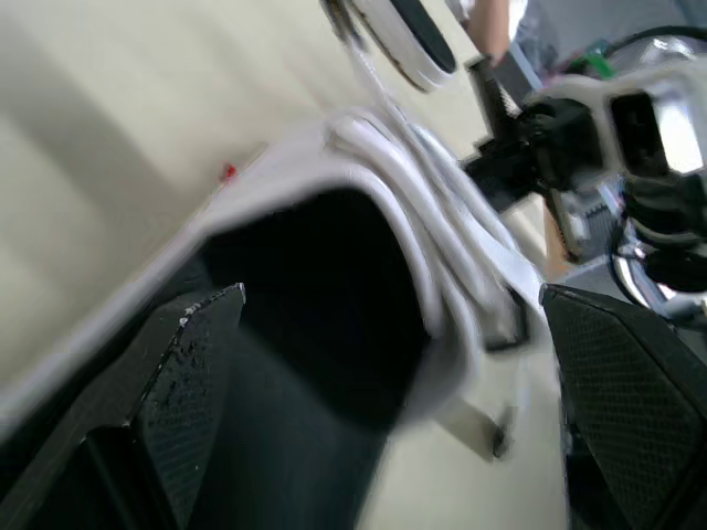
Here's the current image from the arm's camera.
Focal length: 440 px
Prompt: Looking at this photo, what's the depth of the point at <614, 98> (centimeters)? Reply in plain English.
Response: The point at <614, 98> is at a depth of 18.8 centimeters.

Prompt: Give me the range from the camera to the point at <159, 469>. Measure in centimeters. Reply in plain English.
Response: From where the picture was taken, the point at <159, 469> is about 6.2 centimeters away.

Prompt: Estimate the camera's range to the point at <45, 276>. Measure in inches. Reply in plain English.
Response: The point at <45, 276> is at a depth of 4.4 inches.

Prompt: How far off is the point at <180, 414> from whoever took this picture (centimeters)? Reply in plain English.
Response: Measured from the camera, the point at <180, 414> is 6.8 centimeters away.

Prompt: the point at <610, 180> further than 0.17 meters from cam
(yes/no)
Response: Yes.

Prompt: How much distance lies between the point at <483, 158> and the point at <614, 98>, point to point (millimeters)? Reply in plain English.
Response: A straight line from the point at <483, 158> to the point at <614, 98> would be 62 millimeters long.

